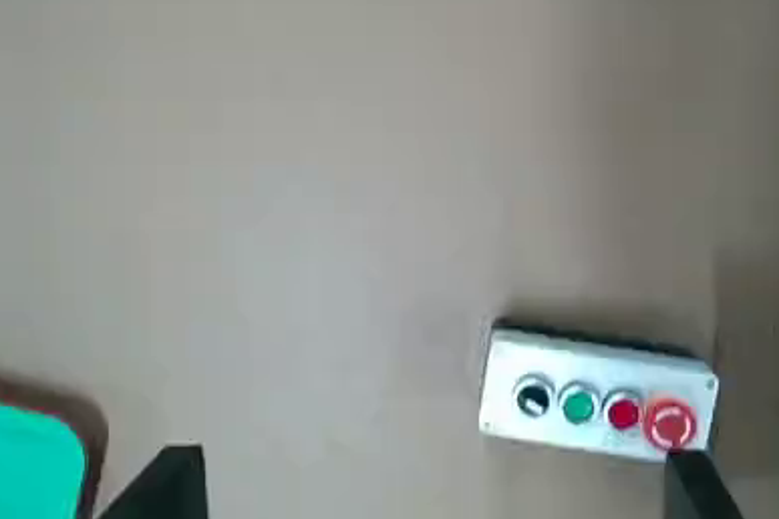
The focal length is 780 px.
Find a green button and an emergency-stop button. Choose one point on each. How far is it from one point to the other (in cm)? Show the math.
Green button: at (580, 407), depth: about 56.8 cm
Emergency-stop button: at (669, 419), depth: about 55.9 cm
Difference in the image plane: about 6.3 cm
Depth difference = 56.8 - 55.9 = 0.9 cm
Total distance = sqrt(difference in the image plane^2 + depth difference^2) = sqrt(6.3^2 + 0.9^2) = 6.4 cm
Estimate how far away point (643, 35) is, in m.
0.614
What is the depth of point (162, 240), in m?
0.635
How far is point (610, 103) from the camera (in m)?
0.620
